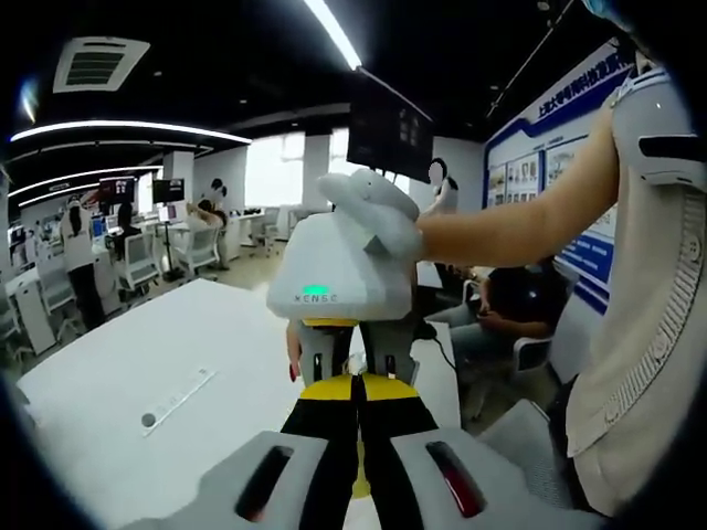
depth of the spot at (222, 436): 0.3 metres
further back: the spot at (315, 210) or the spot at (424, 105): the spot at (315, 210)
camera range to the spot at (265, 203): 5.2 metres
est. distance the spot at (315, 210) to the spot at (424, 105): 3.1 metres
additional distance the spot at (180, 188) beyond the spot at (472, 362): 1.7 metres
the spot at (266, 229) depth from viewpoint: 4.4 metres
